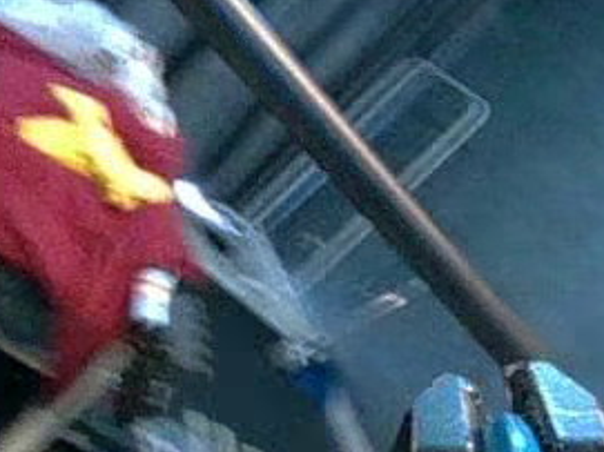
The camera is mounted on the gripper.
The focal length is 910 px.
which nearer the spot at pixel (45,161) vs the spot at pixel (469,410): spot at pixel (469,410)
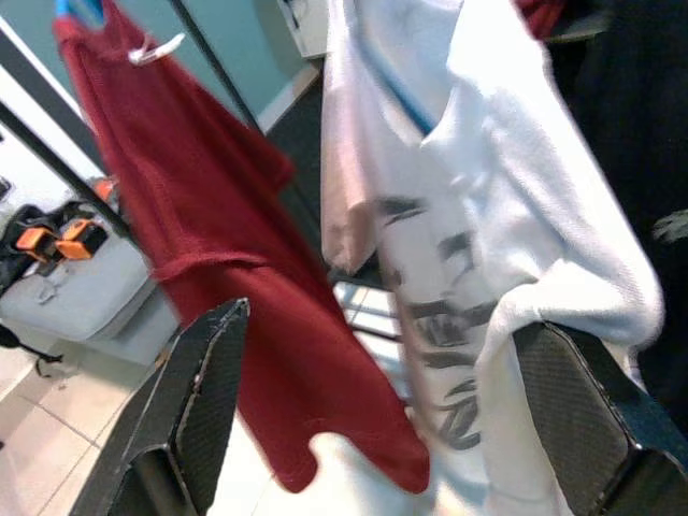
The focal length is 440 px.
which nearer the spot at pixel (142,461) vs the spot at pixel (11,280): spot at pixel (142,461)
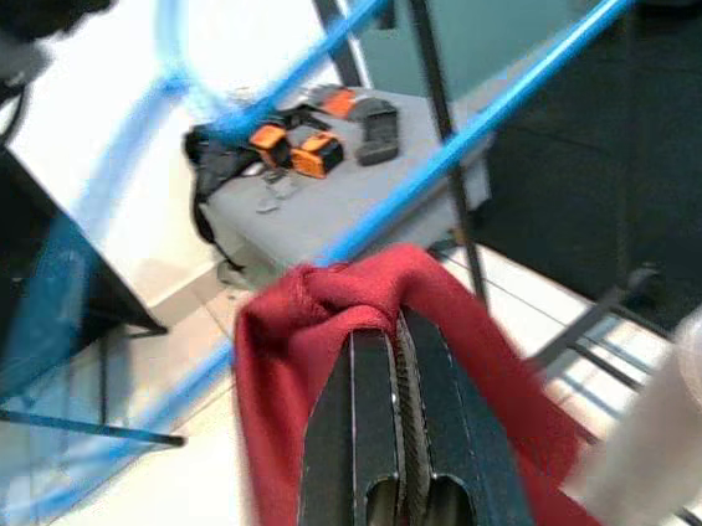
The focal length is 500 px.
which nearer the spot at pixel (336,168) vs the spot at pixel (582,320): spot at pixel (582,320)
